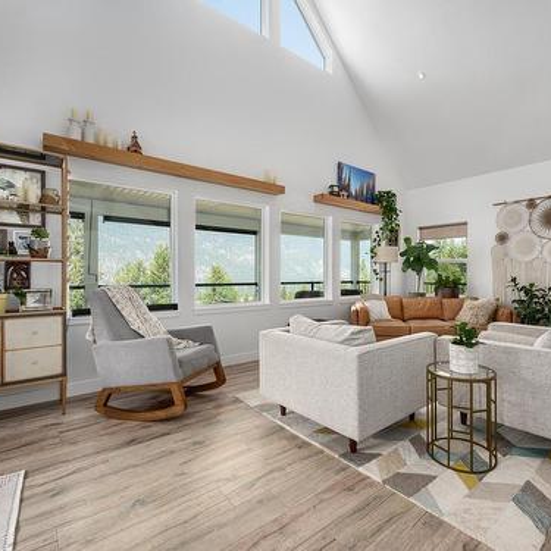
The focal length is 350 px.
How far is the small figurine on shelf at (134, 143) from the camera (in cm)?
336.9
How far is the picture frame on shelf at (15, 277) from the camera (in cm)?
283.8
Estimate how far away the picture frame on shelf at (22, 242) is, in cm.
282.0
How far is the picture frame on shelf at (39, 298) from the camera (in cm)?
278.9
